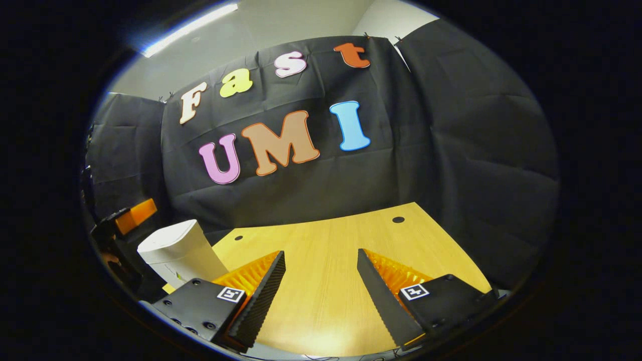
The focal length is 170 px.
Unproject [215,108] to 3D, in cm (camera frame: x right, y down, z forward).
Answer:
(-63.2, -63.6, 76.2)

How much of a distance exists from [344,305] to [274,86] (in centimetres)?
114.6

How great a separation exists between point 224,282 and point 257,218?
3.002 feet

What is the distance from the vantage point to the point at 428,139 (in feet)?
2.496

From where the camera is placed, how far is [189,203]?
0.861 metres

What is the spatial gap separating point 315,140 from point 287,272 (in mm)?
703

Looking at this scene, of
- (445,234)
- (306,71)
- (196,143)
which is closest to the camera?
(445,234)

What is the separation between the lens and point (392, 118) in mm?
745

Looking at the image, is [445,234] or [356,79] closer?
[445,234]

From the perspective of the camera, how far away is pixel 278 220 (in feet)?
3.117

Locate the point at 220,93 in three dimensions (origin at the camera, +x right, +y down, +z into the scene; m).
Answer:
(-0.608, -0.750, 0.728)

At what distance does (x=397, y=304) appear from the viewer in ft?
0.209

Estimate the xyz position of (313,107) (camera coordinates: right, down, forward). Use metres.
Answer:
(-0.008, -0.534, 0.763)

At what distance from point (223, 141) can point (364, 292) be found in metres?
1.054

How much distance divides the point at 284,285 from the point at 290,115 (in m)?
0.874

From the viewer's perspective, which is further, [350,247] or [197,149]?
[197,149]

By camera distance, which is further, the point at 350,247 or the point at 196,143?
the point at 196,143

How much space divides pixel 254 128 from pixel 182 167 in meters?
0.585

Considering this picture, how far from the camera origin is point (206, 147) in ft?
2.698

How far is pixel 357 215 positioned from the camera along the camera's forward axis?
0.828 metres

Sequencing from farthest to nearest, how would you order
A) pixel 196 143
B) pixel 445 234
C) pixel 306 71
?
pixel 196 143 → pixel 306 71 → pixel 445 234

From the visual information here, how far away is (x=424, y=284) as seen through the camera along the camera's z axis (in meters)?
0.070

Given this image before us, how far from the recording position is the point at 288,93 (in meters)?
0.743
